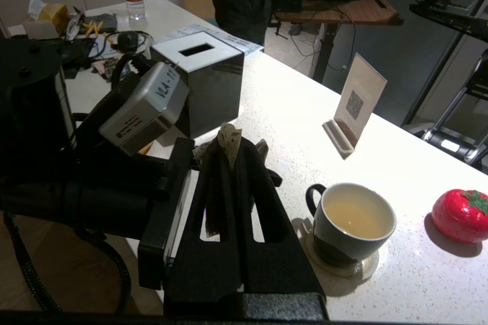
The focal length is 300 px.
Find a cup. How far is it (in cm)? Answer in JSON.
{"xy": [352, 213], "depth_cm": 41.6}
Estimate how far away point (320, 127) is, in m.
0.654
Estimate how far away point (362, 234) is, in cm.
39.8
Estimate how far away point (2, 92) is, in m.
0.163
